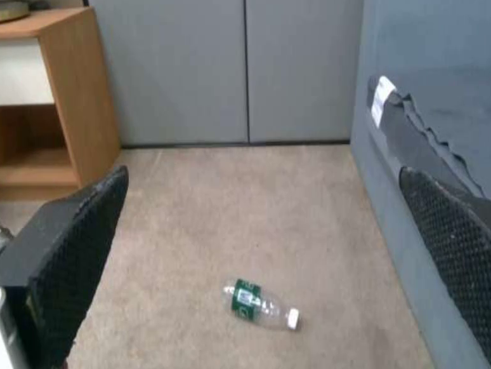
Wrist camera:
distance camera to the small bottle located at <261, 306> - 72.7 cm
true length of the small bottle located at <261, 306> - 20.6 cm
